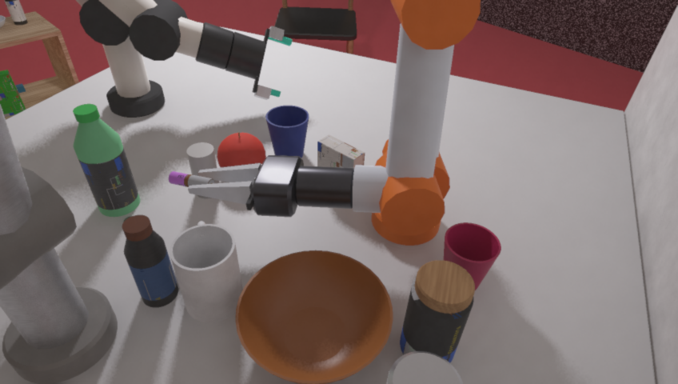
For this image, determine the depth of the cup at pixel <288, 135>. 0.78 m
For this image, determine the depth of the bottle at pixel <149, 262>. 0.53 m
For this image, determine the depth of pixel <508, 101>. 1.03 m
For this image, determine the depth of the bowl at pixel <313, 317>. 0.57 m
